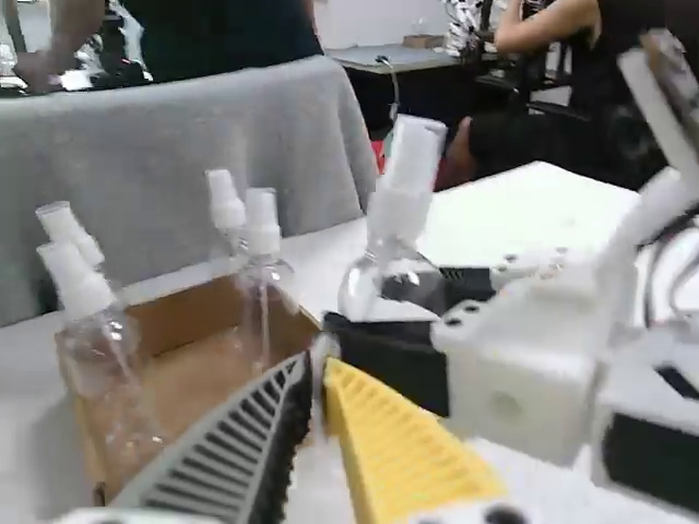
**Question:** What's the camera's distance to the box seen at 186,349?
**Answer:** 413 mm

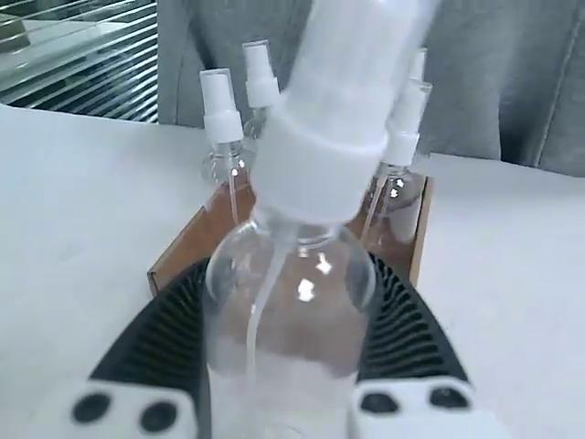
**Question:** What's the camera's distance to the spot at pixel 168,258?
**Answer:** 270 mm

